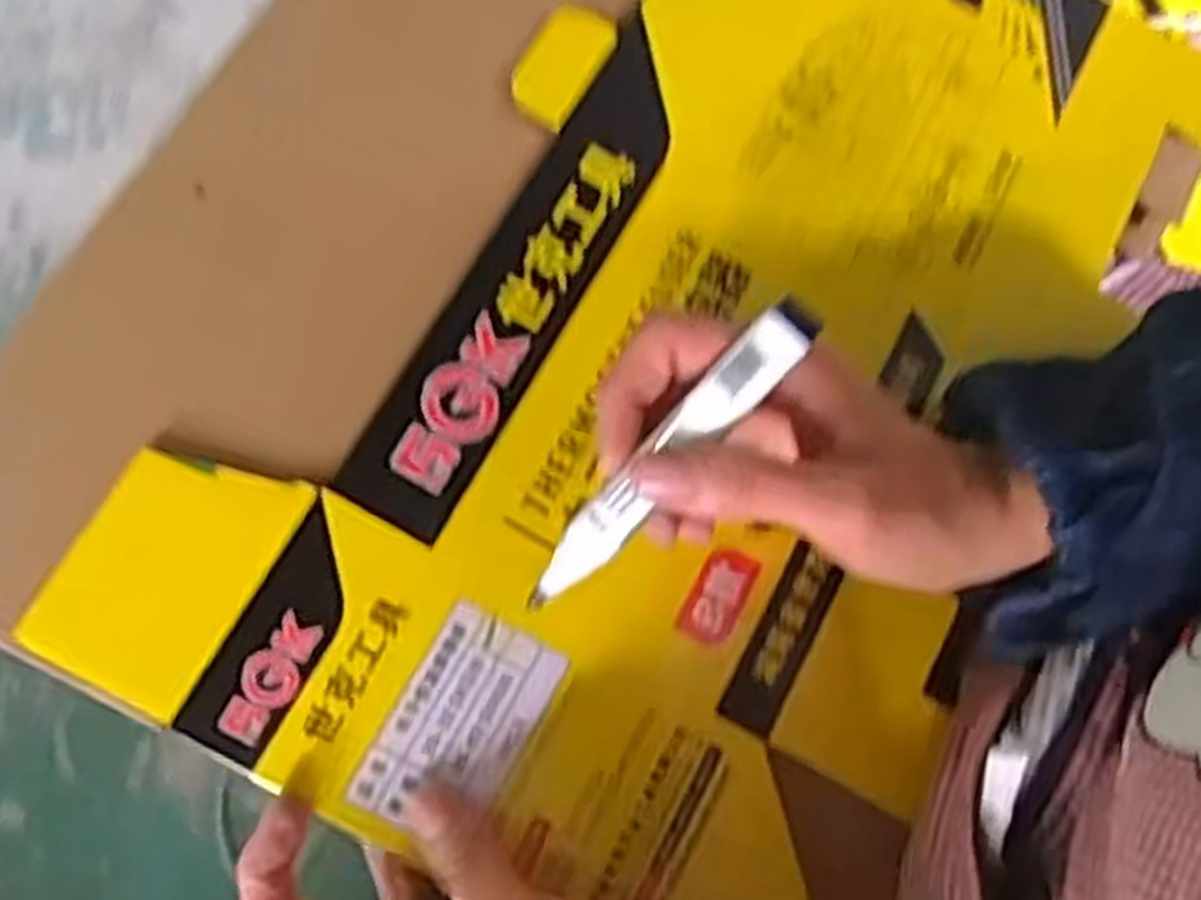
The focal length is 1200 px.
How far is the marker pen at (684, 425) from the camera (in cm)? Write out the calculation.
Opposite edges: (805, 312), (532, 601)
True size across the line of sight ≈ 11.6 cm
Apparent size = √((805 - 532)² + (601 - 312)²) = 398 px
Distance from the camera = focal length × true size / apparent size = 1200 × 11.6 / 398 = 35.0 cm
